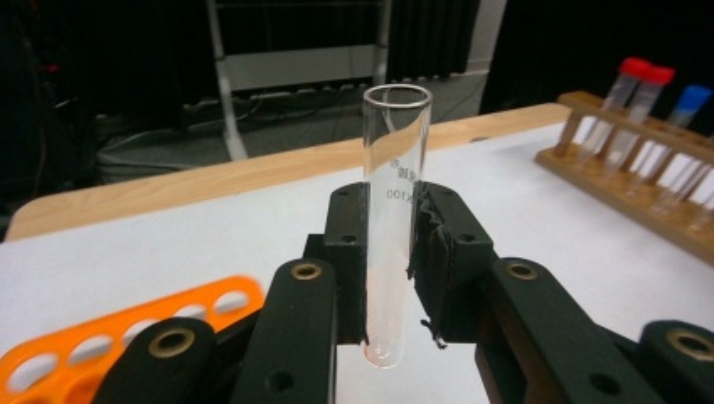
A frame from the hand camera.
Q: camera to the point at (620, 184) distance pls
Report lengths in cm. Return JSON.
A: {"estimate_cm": 38.8}
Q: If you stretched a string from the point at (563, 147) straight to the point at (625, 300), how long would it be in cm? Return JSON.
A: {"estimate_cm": 20.4}
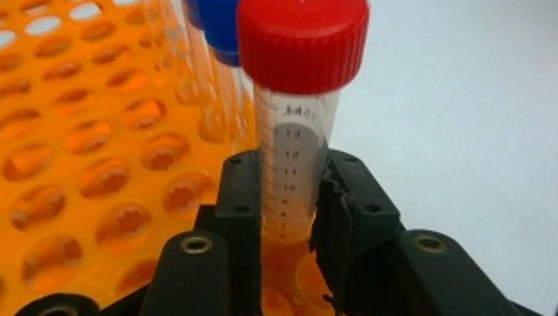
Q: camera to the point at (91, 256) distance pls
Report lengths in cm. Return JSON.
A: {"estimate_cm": 11.3}
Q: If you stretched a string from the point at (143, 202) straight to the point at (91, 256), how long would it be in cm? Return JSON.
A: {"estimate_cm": 2.3}
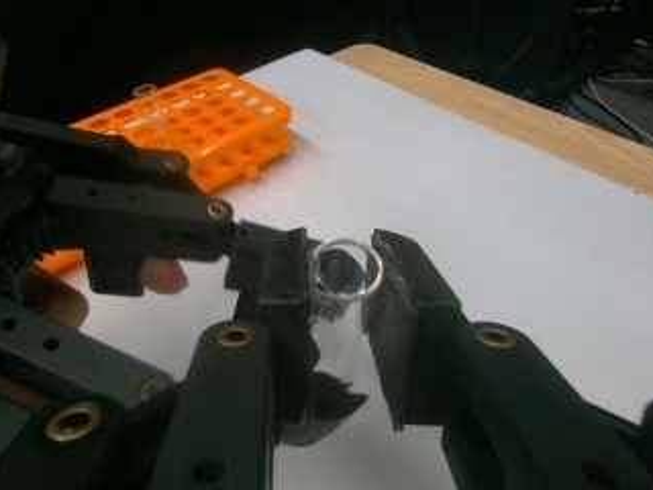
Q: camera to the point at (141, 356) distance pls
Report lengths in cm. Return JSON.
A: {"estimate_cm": 26.3}
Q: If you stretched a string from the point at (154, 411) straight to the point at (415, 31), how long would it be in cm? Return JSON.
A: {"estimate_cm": 163.6}
